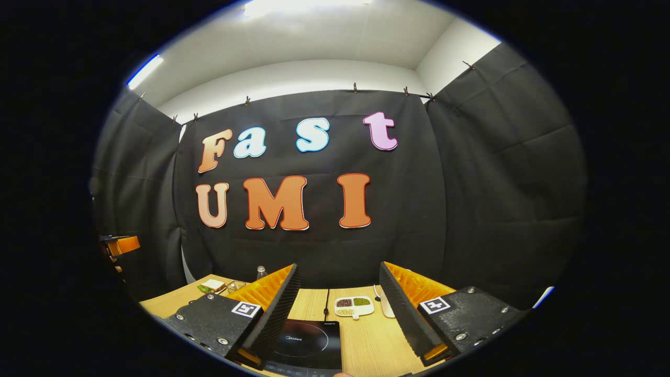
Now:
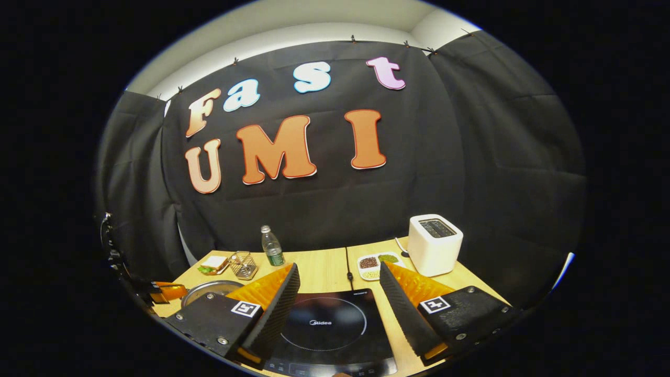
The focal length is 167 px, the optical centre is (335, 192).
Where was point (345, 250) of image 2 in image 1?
[328, 291]
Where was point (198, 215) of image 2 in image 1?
[201, 242]
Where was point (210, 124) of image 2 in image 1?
[220, 166]
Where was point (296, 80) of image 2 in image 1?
[298, 137]
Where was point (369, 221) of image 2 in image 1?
[351, 270]
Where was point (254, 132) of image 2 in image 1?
[258, 185]
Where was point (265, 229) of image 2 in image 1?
[260, 270]
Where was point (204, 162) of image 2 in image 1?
[213, 200]
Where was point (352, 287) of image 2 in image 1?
[325, 319]
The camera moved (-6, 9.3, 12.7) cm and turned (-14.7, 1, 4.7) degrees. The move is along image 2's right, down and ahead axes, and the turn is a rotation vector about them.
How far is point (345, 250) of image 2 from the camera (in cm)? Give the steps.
In image 1: (328, 291)
Lens distortion: too large to triangulate
Estimated depth ~ 69.7 cm
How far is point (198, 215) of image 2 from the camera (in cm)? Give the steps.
In image 1: (201, 242)
Lens distortion: too large to triangulate
Estimated depth ~ 73.4 cm
